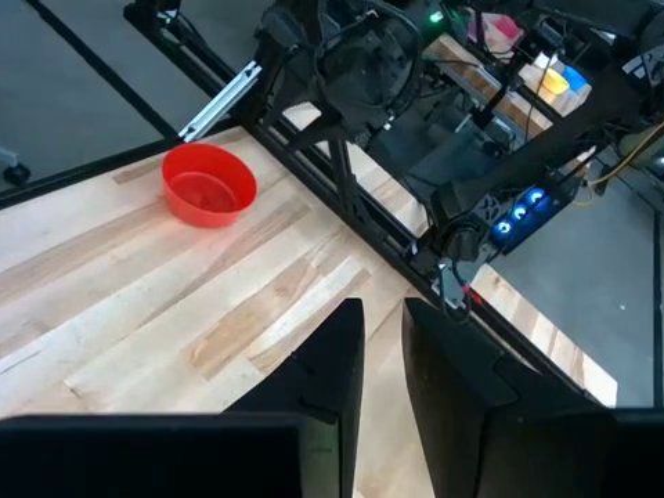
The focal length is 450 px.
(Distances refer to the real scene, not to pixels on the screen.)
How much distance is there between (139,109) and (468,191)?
5.491 feet

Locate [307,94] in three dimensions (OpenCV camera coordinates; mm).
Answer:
(-22, -144, 421)

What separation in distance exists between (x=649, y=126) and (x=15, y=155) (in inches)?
65.07

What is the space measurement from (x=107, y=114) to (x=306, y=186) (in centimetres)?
141.3

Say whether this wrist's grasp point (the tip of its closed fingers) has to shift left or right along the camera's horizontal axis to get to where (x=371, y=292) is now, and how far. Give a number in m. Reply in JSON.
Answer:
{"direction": "right", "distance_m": 0.042}

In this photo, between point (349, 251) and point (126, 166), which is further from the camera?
point (349, 251)

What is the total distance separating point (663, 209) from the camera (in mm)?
3915

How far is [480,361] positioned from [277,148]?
68.5cm

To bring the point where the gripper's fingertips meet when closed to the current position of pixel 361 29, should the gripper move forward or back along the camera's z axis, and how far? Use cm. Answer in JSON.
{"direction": "forward", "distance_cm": 27.6}

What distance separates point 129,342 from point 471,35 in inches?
17.49

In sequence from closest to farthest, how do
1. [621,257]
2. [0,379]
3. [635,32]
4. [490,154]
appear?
[0,379] < [635,32] < [490,154] < [621,257]

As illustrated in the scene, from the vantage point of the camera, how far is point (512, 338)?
705 millimetres

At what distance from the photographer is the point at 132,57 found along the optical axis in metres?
2.06

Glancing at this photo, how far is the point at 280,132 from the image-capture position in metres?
0.75

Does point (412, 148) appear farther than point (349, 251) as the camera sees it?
Yes

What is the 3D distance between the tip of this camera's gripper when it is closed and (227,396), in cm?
39.5

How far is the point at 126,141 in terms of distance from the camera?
1734 mm

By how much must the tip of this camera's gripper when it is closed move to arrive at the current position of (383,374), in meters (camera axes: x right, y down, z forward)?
(0.051, 0.139, 0.456)

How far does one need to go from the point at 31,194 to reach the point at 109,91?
1.59 metres

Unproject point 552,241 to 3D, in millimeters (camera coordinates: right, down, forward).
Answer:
(1407, -49, 2798)

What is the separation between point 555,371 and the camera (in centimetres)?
70.9

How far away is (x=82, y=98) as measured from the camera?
1.76m

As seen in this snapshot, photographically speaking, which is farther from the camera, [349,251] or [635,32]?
[349,251]

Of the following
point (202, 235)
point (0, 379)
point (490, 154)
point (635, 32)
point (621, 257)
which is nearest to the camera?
point (0, 379)

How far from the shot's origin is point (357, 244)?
0.69 metres

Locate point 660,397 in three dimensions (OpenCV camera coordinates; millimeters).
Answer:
(1739, 787, 2284)

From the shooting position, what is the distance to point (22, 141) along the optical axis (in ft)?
5.00
